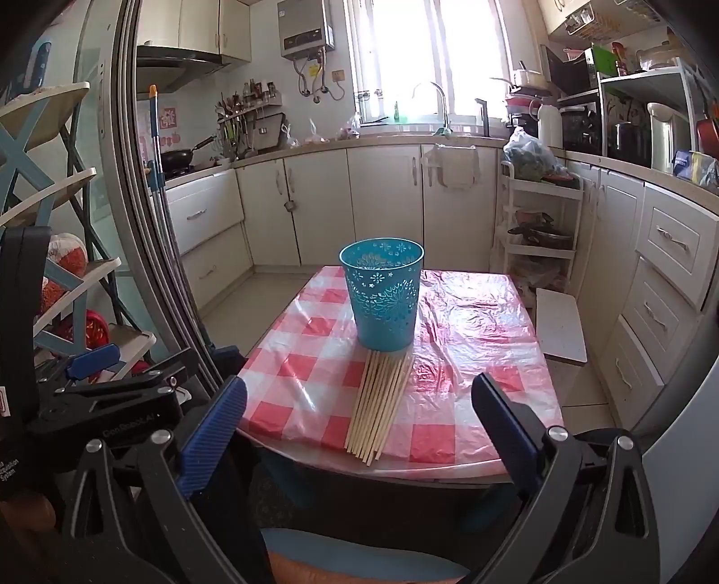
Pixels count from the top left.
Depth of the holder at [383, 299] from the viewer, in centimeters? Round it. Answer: About 39 centimeters.
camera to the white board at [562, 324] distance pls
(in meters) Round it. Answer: About 0.68 meters.
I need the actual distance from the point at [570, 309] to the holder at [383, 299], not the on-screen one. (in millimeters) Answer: About 760 millimeters.
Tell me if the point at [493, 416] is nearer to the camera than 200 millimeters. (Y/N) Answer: Y.
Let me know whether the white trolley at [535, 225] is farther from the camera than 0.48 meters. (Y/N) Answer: Y.
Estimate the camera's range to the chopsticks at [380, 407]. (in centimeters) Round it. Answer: About 35 centimeters.
